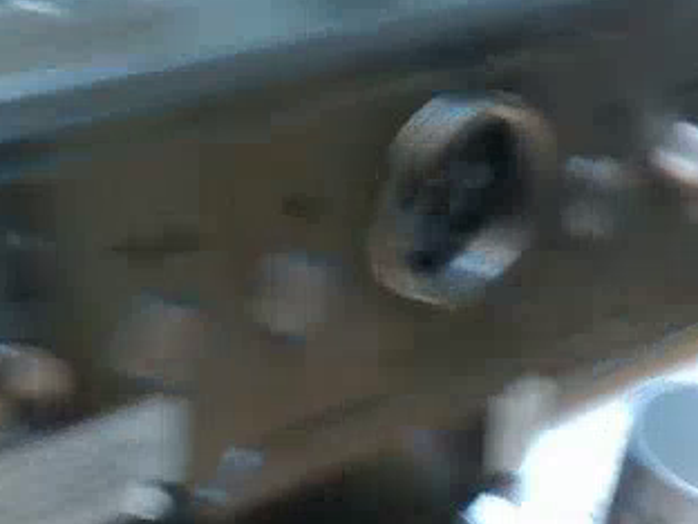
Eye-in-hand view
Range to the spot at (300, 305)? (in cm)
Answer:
From the viewpoint of this photo, the spot at (300, 305) is 25.4 cm away.
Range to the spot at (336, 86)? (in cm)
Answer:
From the viewpoint of this photo, the spot at (336, 86) is 23.9 cm away.
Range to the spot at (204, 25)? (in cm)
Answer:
From the viewpoint of this photo, the spot at (204, 25) is 23.0 cm away.
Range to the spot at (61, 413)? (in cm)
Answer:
From the viewpoint of this photo, the spot at (61, 413) is 22.5 cm away.
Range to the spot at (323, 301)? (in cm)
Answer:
From the viewpoint of this photo, the spot at (323, 301) is 25.7 cm away.
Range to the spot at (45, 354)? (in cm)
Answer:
From the viewpoint of this photo, the spot at (45, 354) is 21.8 cm away.
